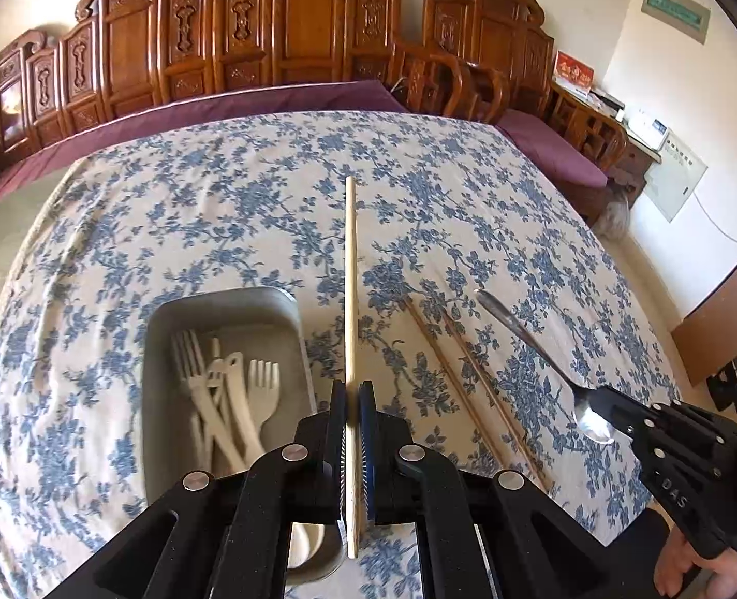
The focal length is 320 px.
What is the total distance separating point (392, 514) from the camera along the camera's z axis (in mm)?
64

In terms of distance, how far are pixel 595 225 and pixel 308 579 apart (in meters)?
1.837

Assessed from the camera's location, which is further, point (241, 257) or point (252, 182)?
point (252, 182)

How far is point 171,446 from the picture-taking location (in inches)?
7.43

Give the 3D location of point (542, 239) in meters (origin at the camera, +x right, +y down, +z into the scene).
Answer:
(0.259, -0.090, 0.417)

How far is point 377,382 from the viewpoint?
0.856ft

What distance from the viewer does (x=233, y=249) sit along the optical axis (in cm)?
32.3

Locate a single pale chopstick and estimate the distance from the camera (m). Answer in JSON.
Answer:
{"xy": [350, 290], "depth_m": 0.147}

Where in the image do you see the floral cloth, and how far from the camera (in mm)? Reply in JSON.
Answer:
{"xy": [198, 207], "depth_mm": 357}

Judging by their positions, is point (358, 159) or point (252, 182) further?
point (358, 159)

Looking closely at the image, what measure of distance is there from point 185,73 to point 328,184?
1.017 metres

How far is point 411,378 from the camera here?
266 millimetres

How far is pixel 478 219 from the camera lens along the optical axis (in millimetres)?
415

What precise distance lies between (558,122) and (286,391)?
1623mm

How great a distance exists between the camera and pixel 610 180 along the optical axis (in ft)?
3.819

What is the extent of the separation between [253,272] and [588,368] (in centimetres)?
38.6

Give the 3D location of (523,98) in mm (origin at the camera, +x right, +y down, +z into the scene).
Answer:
(759, -976, 1181)

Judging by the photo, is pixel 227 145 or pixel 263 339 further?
pixel 227 145

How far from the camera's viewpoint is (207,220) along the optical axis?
0.341 meters

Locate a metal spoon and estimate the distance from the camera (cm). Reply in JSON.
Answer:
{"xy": [524, 332], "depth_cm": 31.3}
